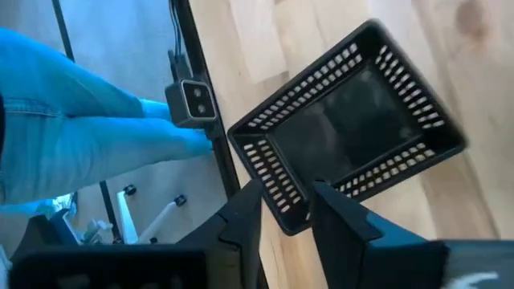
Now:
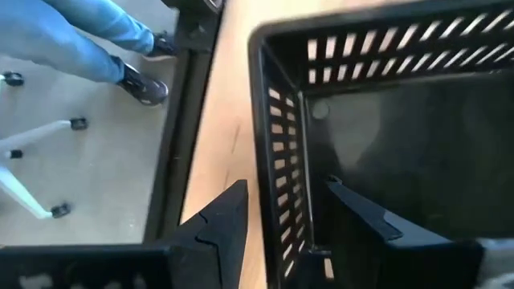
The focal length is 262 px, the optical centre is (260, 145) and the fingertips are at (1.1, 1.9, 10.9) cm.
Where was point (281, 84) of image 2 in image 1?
[251, 140]
